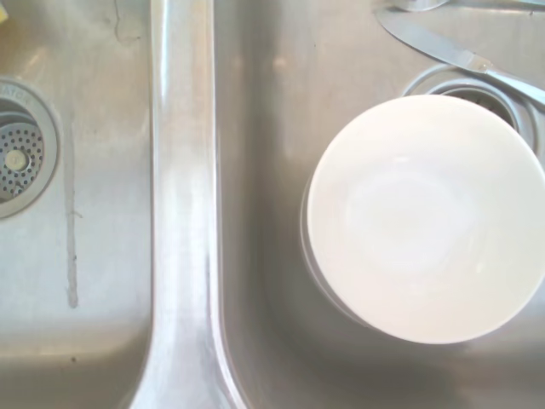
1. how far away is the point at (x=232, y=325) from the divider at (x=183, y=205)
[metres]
0.061 m
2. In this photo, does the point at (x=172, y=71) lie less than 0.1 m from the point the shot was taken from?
no
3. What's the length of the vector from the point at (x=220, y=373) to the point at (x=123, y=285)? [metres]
0.232 m
